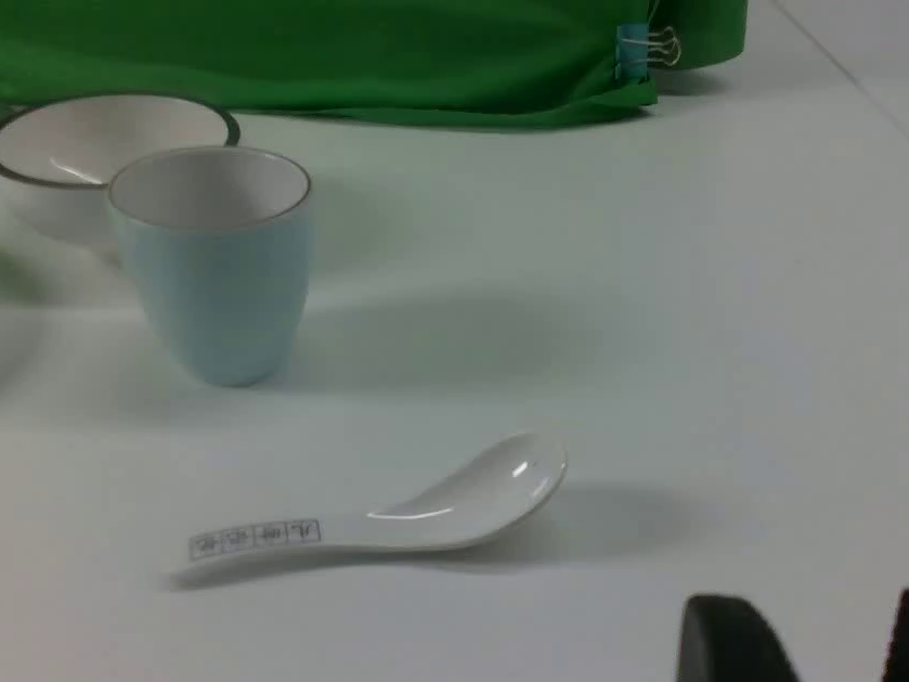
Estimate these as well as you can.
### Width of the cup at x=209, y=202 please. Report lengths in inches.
2.6 inches.

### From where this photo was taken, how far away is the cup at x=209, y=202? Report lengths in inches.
15.2 inches.

